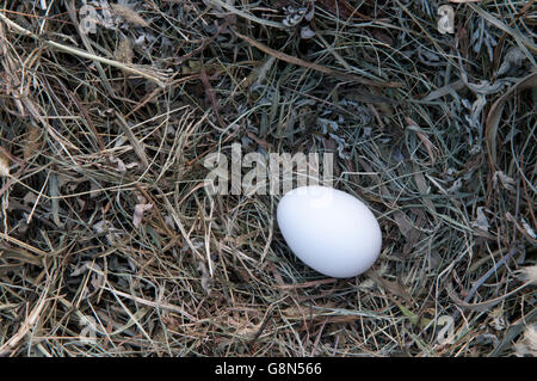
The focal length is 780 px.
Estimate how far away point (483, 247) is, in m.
0.402
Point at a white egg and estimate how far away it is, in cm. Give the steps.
Position in the image: (329, 231)
Endpoints: (281, 200), (375, 259)
Span in the image = sqrt((375 - 281)^2 + (259 - 200)^2) = 111 px
True span: about 5.6 cm
Depth = focal length * true span / span in the image = 780 * 5.6 / 111 = 39.4 cm
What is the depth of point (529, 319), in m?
0.380
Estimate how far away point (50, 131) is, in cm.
39.6
